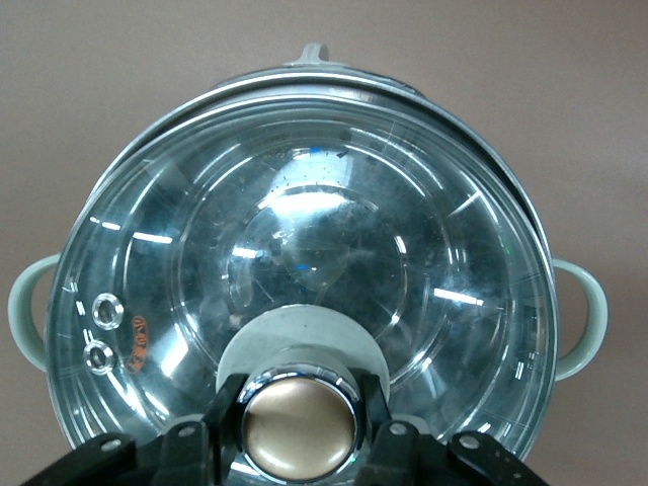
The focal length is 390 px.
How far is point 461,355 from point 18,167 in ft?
1.123

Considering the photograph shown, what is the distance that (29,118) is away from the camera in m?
0.294

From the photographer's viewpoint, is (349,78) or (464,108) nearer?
(349,78)

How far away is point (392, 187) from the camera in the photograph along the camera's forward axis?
184 millimetres

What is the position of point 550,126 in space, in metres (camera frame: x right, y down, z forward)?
(0.175, -0.095, 0.305)

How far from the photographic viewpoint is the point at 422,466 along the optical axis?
105 mm

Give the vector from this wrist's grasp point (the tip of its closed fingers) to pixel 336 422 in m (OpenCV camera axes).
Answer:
(0.013, -0.004, -0.035)

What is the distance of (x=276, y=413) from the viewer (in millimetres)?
129

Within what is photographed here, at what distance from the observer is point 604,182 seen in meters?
0.314

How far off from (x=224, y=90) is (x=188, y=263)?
0.267 ft

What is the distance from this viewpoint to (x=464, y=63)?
294mm

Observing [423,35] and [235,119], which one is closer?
[235,119]

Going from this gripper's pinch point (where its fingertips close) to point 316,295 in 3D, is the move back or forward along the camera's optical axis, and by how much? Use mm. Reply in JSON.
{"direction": "forward", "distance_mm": 24}

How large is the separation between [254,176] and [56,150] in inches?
8.44

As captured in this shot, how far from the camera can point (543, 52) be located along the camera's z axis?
0.965ft

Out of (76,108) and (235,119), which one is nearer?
(235,119)

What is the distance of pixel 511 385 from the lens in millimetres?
187

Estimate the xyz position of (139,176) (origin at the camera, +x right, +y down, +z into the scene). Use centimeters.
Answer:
(-8.4, -3.2, 17.4)

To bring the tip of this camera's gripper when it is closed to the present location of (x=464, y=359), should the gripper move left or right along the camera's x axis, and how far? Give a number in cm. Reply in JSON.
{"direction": "right", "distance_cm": 7.7}

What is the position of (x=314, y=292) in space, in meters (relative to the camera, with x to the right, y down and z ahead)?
(-0.006, 0.021, 0.189)

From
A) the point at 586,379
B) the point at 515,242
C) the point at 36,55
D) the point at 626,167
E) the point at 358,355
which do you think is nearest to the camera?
the point at 358,355

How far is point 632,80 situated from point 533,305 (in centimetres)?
23.9

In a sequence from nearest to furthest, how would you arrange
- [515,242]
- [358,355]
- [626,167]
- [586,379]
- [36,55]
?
[358,355]
[515,242]
[36,55]
[626,167]
[586,379]

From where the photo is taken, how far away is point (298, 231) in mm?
183

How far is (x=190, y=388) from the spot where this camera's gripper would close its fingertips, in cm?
5.9

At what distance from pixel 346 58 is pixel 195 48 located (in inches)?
4.40

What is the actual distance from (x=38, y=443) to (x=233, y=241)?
12.45 inches
